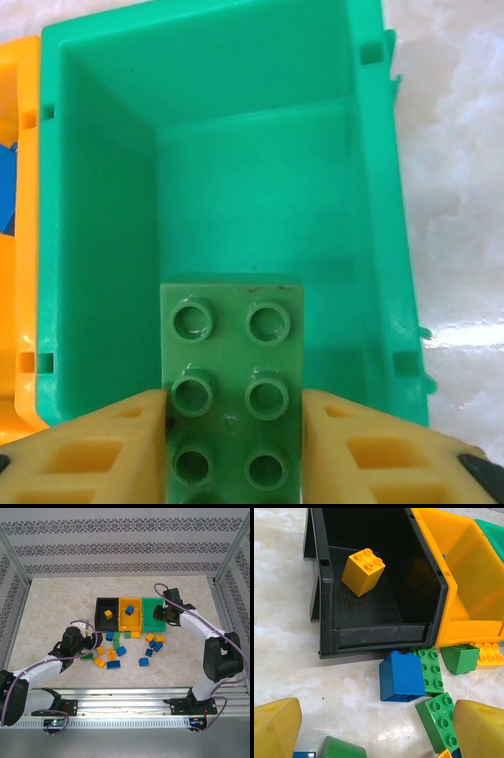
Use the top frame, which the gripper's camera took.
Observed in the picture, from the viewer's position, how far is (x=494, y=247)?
0.594 feet

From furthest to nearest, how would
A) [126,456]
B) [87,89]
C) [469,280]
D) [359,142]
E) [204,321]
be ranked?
[469,280] → [87,89] → [359,142] → [204,321] → [126,456]

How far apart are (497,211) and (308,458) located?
0.493 ft

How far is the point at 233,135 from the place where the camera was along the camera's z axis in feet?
0.690

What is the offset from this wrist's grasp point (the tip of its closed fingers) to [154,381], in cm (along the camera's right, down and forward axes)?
(-4.3, 2.5, 10.2)

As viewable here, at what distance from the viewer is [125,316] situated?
0.572 ft

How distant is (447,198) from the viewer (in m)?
0.187

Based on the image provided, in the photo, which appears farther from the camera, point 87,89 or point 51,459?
point 87,89

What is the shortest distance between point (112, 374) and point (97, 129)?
0.100 meters

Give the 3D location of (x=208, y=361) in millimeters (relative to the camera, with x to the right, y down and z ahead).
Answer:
(-9, 24, 89)

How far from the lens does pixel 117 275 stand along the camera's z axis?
6.74 inches

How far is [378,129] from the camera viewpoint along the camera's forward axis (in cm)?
12.0

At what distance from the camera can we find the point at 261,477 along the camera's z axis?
0.285 feet

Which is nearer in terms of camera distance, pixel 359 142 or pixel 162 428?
pixel 162 428

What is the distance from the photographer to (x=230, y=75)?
0.564ft

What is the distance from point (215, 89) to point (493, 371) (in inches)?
6.66

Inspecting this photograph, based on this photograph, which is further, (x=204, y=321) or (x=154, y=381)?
(x=154, y=381)

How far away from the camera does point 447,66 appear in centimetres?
19.3

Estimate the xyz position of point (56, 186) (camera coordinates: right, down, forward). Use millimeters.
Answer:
(-69, -23, 142)

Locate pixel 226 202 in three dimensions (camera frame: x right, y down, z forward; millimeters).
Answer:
(-13, -25, 207)

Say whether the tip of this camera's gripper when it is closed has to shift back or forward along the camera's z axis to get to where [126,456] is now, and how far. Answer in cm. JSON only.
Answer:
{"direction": "back", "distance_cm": 3.0}

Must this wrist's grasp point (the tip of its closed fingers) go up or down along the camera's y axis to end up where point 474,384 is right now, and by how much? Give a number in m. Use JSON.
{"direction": "down", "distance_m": 0.020}

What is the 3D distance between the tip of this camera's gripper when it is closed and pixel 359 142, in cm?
8.5

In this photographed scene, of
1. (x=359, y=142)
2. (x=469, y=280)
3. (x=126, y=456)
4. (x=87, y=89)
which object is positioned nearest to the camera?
(x=126, y=456)

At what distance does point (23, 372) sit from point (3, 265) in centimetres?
12.3

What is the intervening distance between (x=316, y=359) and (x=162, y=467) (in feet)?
0.383

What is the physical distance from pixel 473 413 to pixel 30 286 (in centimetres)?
18.2
